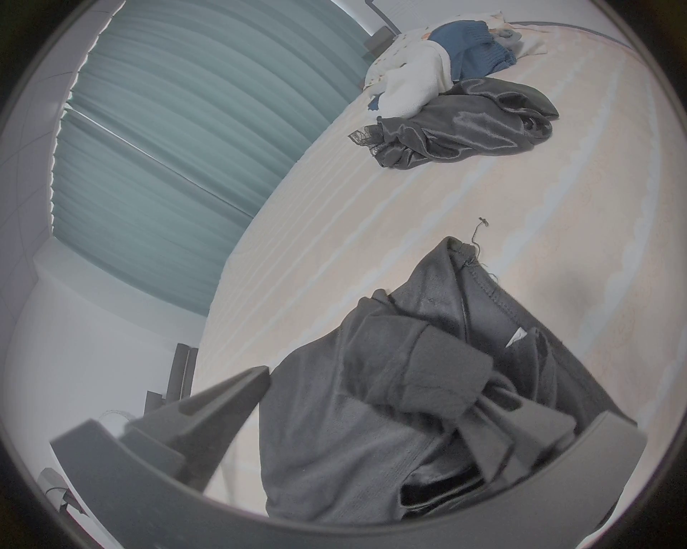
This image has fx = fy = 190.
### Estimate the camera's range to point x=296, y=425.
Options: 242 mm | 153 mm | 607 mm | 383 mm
153 mm

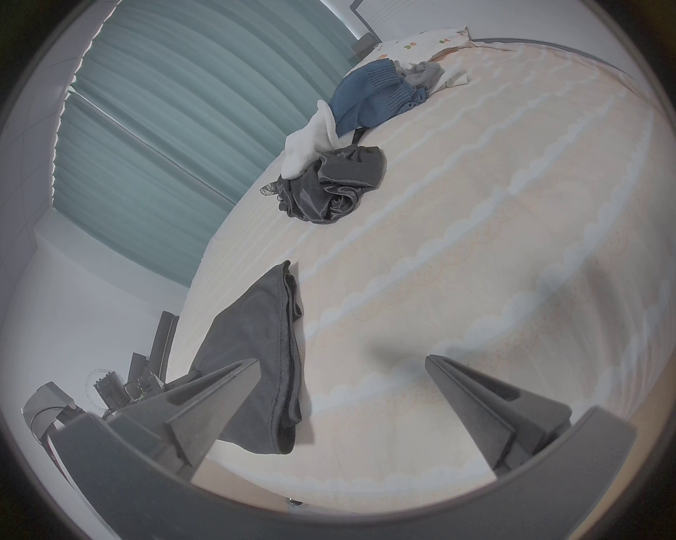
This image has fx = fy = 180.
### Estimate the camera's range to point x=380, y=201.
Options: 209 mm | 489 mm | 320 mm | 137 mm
209 mm

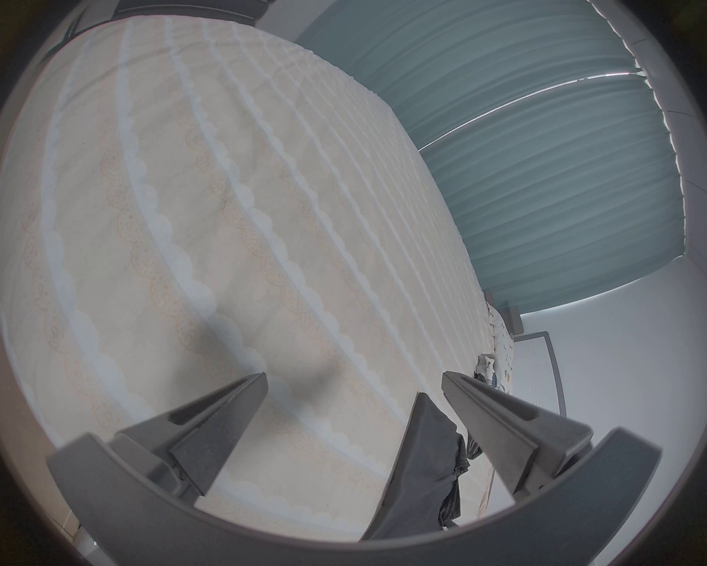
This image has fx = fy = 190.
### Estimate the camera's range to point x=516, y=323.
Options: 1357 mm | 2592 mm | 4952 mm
1357 mm

